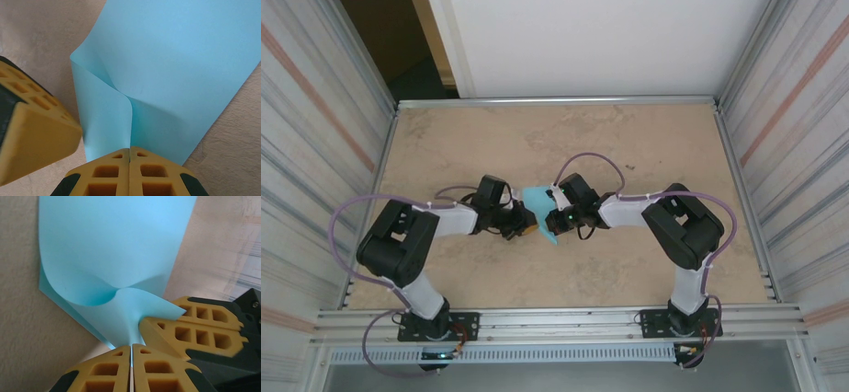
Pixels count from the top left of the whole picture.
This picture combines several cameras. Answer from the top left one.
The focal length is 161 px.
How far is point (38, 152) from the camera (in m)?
0.072
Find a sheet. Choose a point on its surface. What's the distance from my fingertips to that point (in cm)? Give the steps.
Where the fingertips would meet: at (130, 155), depth ≈ 9.4 cm
Sheet: at (175, 69), depth ≈ 8.6 cm
Forward = object depth − fingertip depth = 8.6 − 9.4 = -0.8 cm
Right of the fingertips ≈ 2.4 cm
Down from the fingertips ≈ -4.9 cm
Straight-line distance = √(forward² + right² + down²) = √((-0.8)² + 2.4² + (-4.9)²) = 5.5 cm
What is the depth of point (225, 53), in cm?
7.6
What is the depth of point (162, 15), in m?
0.092
